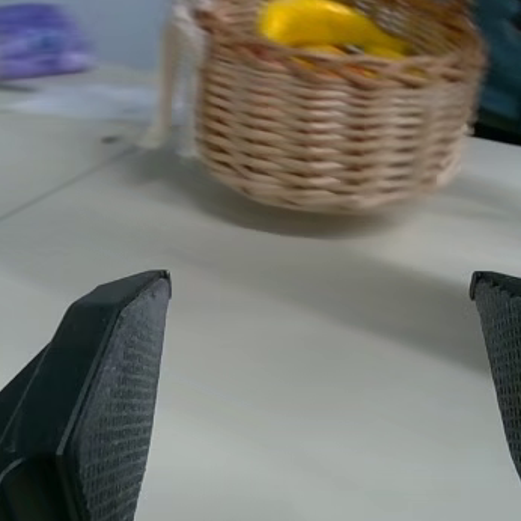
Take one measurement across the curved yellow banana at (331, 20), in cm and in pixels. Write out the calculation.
Real span ≈ 3.0 cm
Endpoints: (330, 42), (333, 0)
Span in the image = √((333 - 330)² + (42 - 0)²) = 42 px
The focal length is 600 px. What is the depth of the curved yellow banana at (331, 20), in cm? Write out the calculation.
Depth = focal length · real span / span in the image = 600 · 3.0 / 42 = 42.9 cm
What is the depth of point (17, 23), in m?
0.629
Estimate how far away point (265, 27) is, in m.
0.405
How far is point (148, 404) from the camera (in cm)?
9.0
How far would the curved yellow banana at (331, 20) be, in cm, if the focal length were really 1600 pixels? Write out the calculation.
Depth = focal length · real span / span in the image = 1600 · 3.0 / 42 = 114.3 cm
